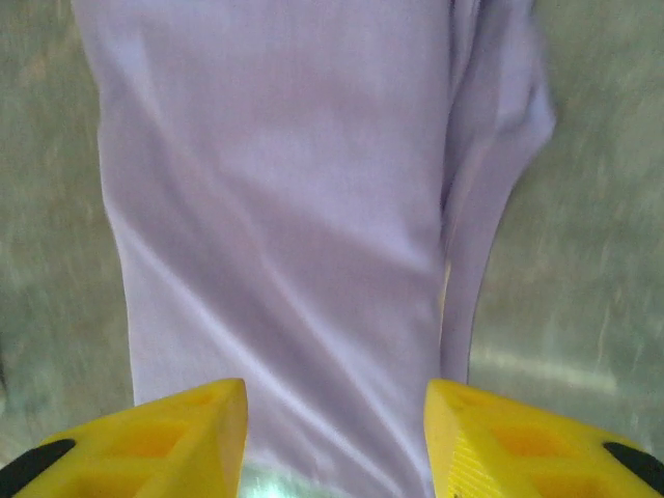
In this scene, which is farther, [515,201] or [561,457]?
[515,201]

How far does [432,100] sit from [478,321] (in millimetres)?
94

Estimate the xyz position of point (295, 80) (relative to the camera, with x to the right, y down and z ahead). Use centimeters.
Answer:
(-1.7, -6.7, 16.5)

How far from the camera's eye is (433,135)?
0.149 metres

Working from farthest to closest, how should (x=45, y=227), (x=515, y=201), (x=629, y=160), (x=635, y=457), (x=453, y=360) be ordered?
(x=45, y=227) > (x=453, y=360) > (x=515, y=201) > (x=629, y=160) > (x=635, y=457)

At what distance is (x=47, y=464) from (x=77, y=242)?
290 mm

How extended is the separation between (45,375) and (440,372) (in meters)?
0.398

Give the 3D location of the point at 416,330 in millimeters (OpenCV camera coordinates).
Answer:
(34, 36, 172)

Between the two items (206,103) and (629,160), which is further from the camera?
(206,103)

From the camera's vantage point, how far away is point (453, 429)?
73 millimetres

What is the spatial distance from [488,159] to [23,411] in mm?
547

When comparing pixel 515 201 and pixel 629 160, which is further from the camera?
pixel 515 201

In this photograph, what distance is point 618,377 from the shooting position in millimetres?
155

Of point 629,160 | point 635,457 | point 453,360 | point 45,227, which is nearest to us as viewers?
point 635,457

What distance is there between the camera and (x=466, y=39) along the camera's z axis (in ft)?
0.472

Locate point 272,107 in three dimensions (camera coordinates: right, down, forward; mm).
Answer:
(-27, -59, 172)

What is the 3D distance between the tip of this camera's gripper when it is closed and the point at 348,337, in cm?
9.1

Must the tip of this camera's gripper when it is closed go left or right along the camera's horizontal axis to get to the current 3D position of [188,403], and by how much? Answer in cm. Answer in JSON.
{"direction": "left", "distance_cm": 2.9}

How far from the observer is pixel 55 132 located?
0.276 metres

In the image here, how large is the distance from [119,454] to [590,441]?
0.075 metres

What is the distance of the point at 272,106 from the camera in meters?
0.172

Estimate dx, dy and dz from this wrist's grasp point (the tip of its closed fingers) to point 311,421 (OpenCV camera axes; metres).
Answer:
(-0.014, 0.061, 0.127)

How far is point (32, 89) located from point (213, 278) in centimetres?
19.9

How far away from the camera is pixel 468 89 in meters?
0.151

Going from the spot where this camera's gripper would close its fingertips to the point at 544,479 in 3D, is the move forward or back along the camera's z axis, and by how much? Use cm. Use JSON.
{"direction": "back", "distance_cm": 3.6}

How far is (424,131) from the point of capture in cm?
14.9

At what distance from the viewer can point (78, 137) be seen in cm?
26.6
